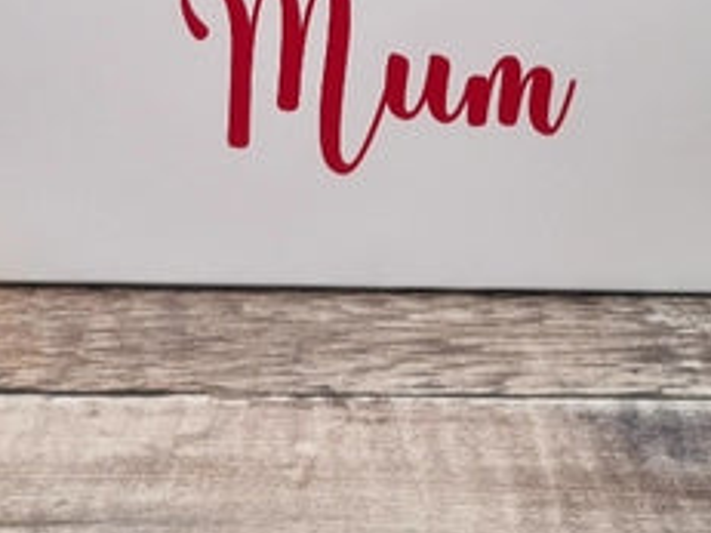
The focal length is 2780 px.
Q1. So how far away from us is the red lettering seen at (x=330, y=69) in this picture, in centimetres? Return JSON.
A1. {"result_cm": 73.5}

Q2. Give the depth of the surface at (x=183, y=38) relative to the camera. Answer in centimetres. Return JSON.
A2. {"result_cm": 73.4}

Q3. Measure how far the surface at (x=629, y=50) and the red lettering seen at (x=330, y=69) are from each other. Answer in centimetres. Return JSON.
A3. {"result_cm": 7.9}

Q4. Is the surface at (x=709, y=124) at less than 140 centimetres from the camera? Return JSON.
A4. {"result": true}

